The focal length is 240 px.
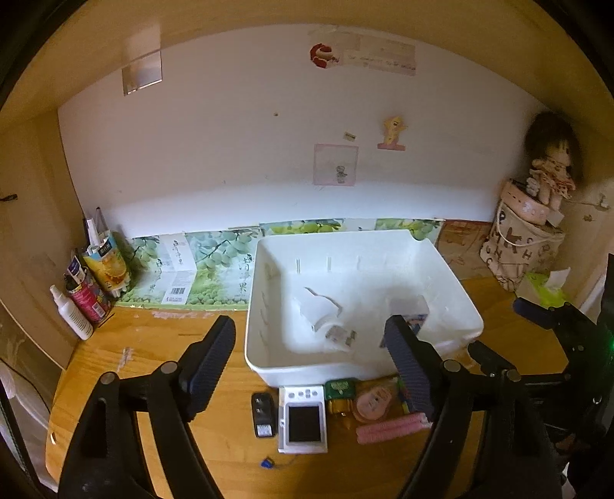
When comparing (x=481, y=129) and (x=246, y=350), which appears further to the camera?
(x=481, y=129)

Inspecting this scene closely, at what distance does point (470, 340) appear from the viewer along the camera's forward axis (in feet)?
0.82

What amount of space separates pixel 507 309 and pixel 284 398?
471 millimetres

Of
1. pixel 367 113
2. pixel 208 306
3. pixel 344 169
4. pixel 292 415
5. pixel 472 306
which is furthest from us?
pixel 208 306

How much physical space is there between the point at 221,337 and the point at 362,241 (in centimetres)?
36.2

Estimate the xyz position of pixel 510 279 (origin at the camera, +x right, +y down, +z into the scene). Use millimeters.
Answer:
(453, 52, 382)

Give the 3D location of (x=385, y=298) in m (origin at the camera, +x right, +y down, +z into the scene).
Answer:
(0.140, 0.075, 0.404)

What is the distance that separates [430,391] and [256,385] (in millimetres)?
282

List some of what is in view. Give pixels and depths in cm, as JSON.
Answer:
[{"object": "small white console", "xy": [303, 420], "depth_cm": 22.5}, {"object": "round pink case", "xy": [372, 403], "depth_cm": 24.5}, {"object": "pink roller", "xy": [392, 428], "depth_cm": 21.5}, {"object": "bin", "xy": [269, 369], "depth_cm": 22.2}, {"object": "white wall", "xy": [230, 134], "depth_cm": 31.1}, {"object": "green tin", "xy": [340, 388], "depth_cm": 24.6}]

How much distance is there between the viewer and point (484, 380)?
0.06 m

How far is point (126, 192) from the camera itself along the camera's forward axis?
1.108 feet

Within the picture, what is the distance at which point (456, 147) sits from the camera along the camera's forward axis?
0.34 m

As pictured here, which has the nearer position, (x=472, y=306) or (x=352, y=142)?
(x=472, y=306)

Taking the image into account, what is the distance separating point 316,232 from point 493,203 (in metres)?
0.42

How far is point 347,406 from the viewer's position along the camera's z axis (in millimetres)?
235

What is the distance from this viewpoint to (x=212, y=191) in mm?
364

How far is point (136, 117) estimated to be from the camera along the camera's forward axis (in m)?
0.26

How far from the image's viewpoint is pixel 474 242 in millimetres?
477
